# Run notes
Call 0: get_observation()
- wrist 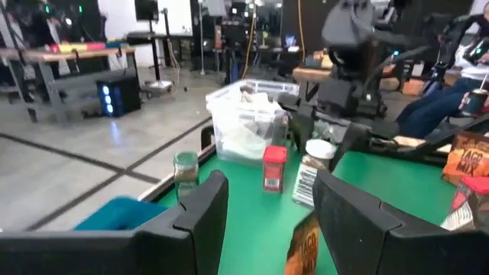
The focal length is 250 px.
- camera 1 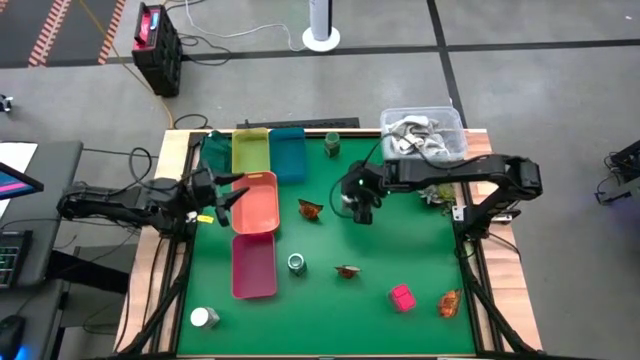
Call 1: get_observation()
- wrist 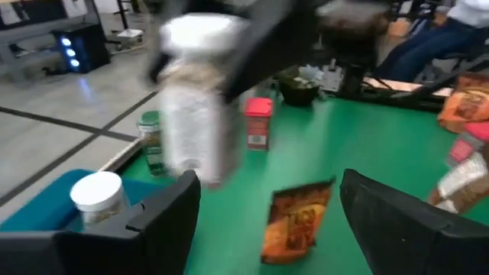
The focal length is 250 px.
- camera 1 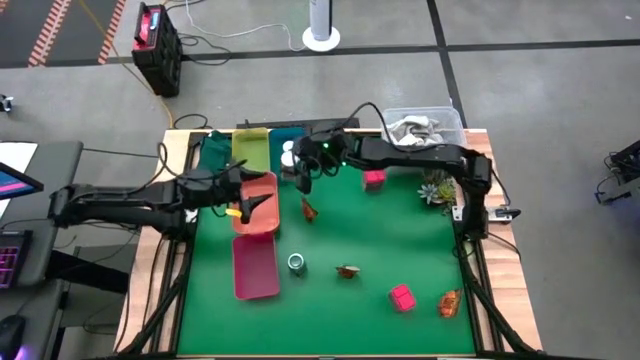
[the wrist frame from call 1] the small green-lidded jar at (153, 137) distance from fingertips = 30.6 cm
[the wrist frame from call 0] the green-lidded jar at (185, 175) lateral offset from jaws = left by 12.4 cm
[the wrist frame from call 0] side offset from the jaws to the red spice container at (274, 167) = right by 4.7 cm
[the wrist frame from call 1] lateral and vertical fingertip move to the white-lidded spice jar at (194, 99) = left by 4.0 cm and up by 2.9 cm
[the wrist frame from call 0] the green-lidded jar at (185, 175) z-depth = 45.1 cm
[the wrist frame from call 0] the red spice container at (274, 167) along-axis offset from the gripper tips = 37.8 cm
